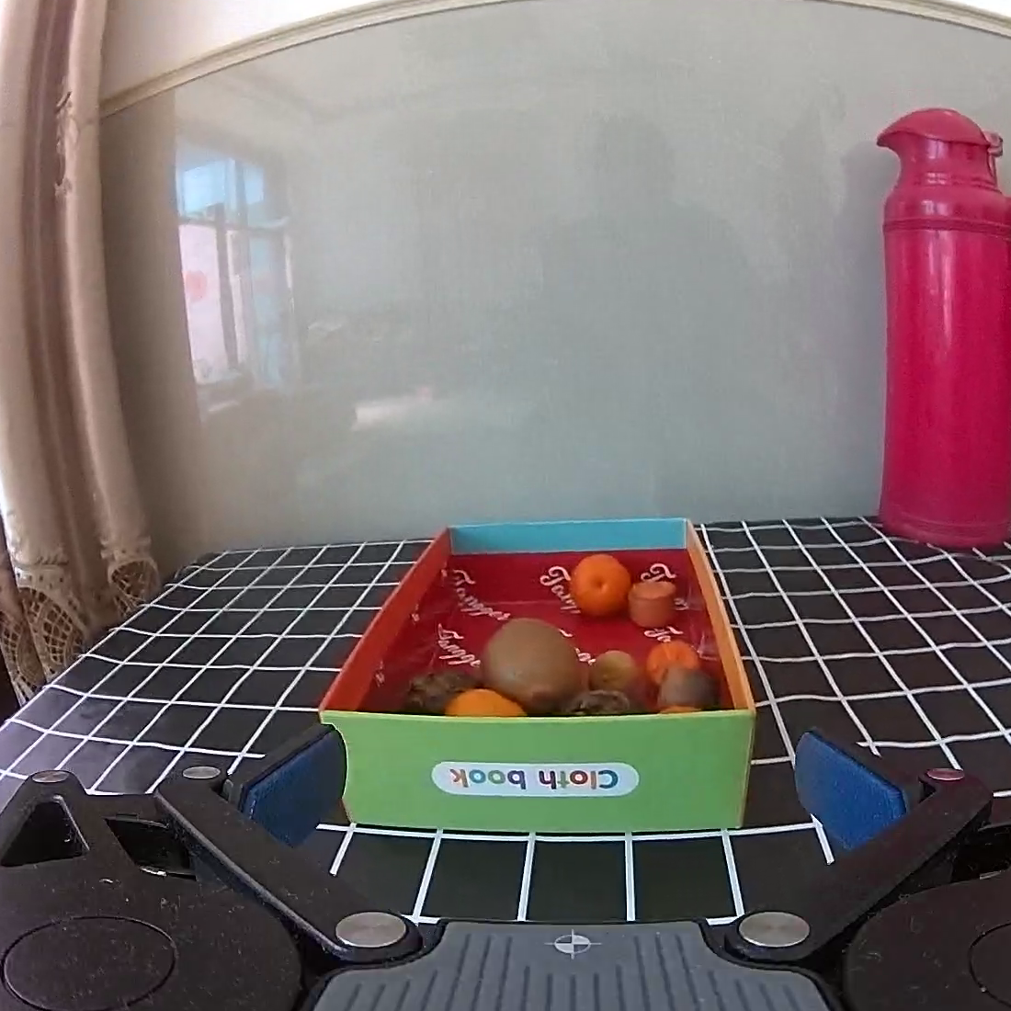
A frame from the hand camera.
width (the tangerine at (x=601, y=584))	3.9 cm
the tall pink thermos jug at (x=959, y=372) distance from lens	49.1 cm
